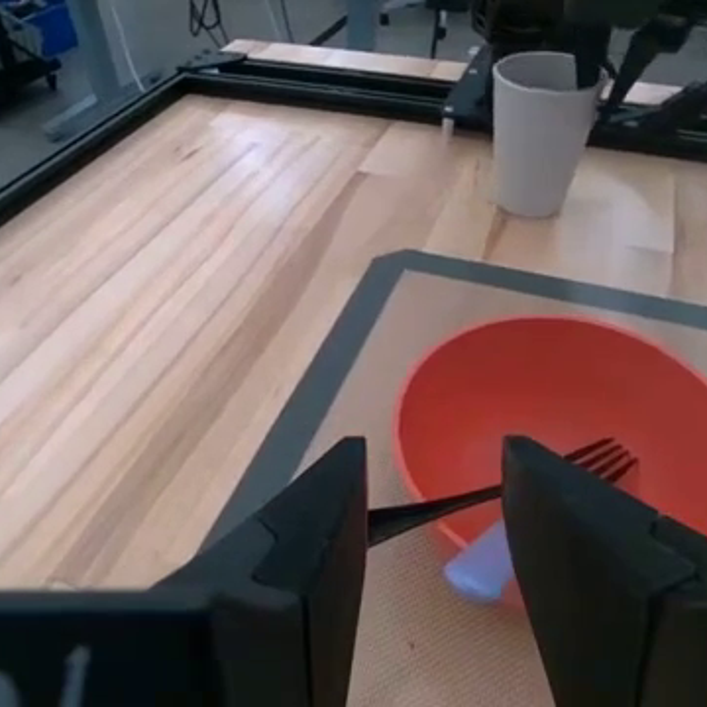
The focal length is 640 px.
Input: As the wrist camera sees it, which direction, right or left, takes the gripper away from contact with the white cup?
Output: Left.
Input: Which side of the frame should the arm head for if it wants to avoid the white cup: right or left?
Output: Left.
